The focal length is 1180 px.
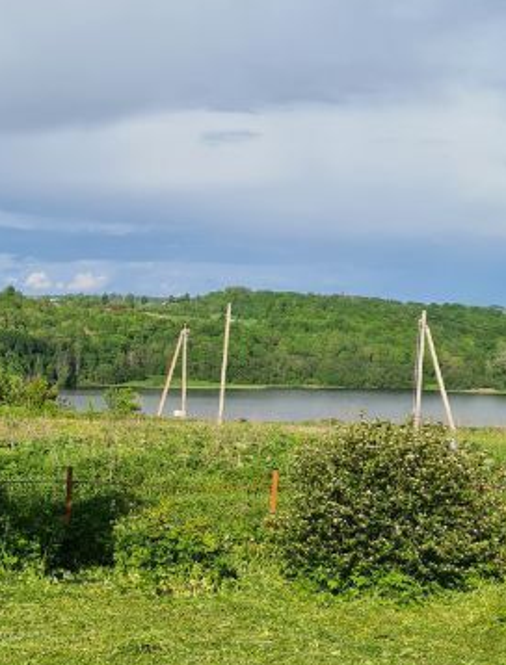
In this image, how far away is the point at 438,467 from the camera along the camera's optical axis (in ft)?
52.3

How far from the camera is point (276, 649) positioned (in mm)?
12138

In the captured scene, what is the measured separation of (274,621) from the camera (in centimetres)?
1359

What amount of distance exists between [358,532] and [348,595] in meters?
0.82

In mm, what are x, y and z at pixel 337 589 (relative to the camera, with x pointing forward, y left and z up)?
(15227, -1047, -3232)

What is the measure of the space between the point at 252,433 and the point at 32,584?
2575 cm

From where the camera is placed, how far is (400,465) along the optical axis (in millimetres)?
15914

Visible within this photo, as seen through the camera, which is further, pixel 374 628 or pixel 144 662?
pixel 374 628

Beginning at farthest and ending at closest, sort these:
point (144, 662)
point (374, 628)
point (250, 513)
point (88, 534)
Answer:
point (250, 513), point (88, 534), point (374, 628), point (144, 662)

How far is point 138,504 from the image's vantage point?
19.0 metres

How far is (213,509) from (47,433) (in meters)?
13.0

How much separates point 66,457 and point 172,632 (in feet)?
56.7

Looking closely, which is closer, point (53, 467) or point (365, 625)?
point (365, 625)

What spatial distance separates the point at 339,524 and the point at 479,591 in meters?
1.89

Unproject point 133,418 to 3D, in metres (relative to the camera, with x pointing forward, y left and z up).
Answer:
(45.98, 4.69, -3.37)

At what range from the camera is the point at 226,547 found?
15845 mm

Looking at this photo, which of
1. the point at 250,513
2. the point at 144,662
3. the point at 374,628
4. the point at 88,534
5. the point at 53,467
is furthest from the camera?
the point at 53,467

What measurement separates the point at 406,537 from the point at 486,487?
59.1 inches

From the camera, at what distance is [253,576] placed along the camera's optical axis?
1565cm

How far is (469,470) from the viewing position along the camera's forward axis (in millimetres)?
16195

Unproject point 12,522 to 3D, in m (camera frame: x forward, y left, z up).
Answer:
(15.71, 3.22, -2.54)

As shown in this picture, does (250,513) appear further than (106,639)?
Yes

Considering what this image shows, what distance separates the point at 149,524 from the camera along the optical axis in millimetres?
15837
